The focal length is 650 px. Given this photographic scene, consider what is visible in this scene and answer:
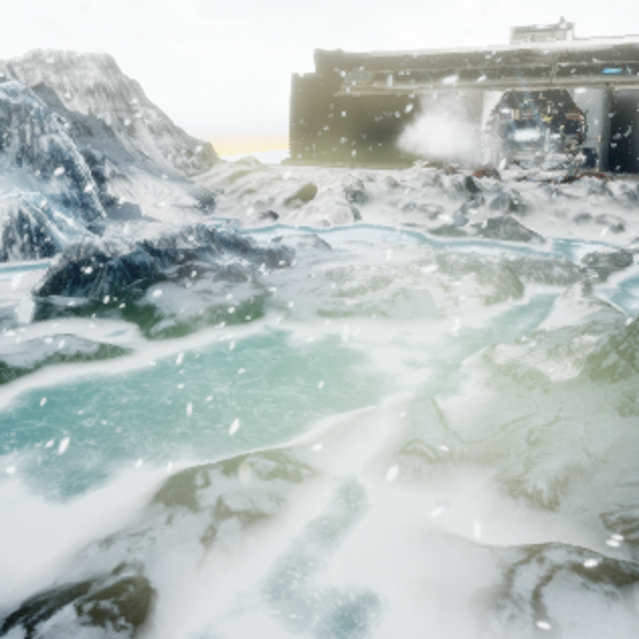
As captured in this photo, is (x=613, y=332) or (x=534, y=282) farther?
(x=534, y=282)

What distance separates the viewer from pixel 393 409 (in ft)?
26.3

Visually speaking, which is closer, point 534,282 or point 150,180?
point 534,282

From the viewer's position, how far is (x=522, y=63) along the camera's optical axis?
2294cm

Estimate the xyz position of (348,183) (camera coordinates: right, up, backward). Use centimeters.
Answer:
(98, 460, -2100)

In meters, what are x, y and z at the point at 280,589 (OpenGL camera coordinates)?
(-0.31, -2.13, -5.71)

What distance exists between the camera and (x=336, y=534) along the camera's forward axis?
630 cm

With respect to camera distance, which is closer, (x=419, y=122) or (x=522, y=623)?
(x=522, y=623)

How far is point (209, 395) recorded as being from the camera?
912cm

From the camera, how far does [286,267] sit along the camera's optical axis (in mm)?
14152

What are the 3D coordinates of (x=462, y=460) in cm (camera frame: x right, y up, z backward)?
(145, -136, -683)

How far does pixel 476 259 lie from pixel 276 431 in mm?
6868

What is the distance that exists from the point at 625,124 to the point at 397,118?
8.16m

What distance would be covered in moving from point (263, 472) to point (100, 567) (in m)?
1.61

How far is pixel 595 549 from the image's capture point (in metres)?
5.64

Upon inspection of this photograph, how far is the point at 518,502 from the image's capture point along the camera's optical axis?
20.2 feet

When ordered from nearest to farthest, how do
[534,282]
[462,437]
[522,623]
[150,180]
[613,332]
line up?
1. [522,623]
2. [462,437]
3. [613,332]
4. [534,282]
5. [150,180]

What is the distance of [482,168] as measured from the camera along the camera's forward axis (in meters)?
22.2

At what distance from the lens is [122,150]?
76.7ft

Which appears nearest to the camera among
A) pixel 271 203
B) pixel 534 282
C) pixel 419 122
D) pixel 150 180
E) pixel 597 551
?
pixel 597 551

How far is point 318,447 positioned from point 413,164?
60.9 ft

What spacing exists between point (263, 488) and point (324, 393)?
9.36 feet

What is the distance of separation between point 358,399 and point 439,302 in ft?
11.2
